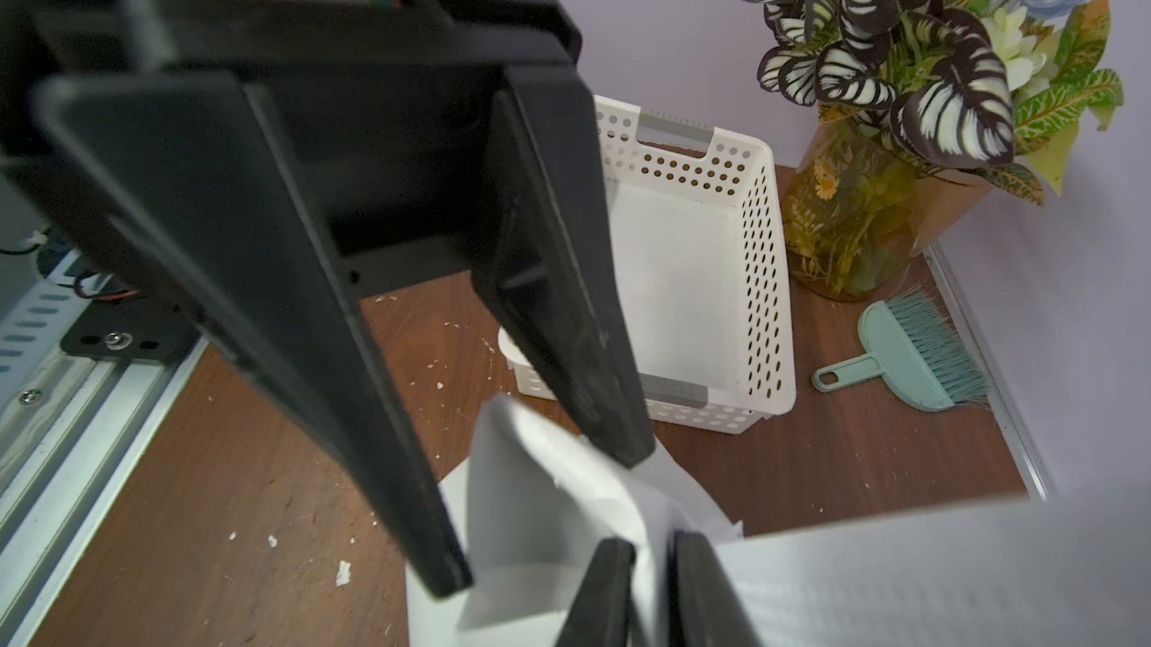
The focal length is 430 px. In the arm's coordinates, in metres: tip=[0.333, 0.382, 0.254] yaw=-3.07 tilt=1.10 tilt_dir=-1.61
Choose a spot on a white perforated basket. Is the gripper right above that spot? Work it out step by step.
White perforated basket: pixel (690, 277)
Where the gripper would land: (633, 562)
Offset right in the image ≈ 0.112 m
Offset up in the image ≈ 0.291 m
Image right, in the arm's axes = (cos(yaw), sin(yaw)) = (cos(-3.07), sin(-3.07)) = (-0.997, -0.072)
Image up, in the arm's axes = (-sin(yaw), cos(yaw)) = (0.072, -0.997)
Move = offset right · image right + offset up · image up = 0.112 · (-0.997, -0.072) + 0.291 · (0.072, -0.997) = (-0.091, -0.298) m
Target = tip + move = (0.333, 0.382) + (-0.091, -0.298) = (0.242, 0.084) m
Distance to move = √((-0.091)² + (-0.298)²) = 0.312 m
Lined up (within 0.02 m)? 0.312 ≥ 0.02, so no
